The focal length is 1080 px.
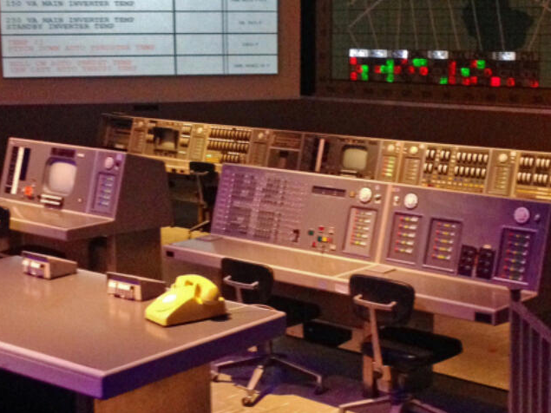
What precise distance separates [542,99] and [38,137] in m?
4.26

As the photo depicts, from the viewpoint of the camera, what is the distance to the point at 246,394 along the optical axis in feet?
16.9

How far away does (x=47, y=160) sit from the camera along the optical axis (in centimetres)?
671

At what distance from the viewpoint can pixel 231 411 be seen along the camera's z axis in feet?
16.3

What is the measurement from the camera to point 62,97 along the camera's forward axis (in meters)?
9.27

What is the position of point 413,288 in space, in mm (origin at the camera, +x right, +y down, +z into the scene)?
(564, 335, 4433)

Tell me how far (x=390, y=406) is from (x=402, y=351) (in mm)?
436

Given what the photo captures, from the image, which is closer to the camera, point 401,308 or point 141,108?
point 401,308

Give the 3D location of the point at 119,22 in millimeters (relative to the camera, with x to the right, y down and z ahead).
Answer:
(-1332, -1571, 9207)

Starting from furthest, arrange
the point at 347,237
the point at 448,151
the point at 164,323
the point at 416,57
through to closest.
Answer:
the point at 416,57
the point at 448,151
the point at 347,237
the point at 164,323

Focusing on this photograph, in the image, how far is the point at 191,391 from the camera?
11.3 ft

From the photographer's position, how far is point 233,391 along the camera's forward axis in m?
5.23

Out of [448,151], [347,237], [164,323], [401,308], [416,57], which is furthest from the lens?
[416,57]

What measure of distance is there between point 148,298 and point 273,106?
591cm

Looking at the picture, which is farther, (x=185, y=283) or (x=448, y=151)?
(x=448, y=151)

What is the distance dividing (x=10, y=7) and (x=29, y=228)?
11.4 ft

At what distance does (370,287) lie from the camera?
175 inches

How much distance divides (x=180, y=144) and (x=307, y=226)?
3.39 meters

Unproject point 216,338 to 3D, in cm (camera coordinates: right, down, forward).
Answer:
(-18, 41, 331)

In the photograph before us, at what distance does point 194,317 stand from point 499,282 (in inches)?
66.7

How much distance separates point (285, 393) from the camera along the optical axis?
5.20m

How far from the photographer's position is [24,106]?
926 centimetres

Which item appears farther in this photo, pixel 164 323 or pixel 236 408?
pixel 236 408
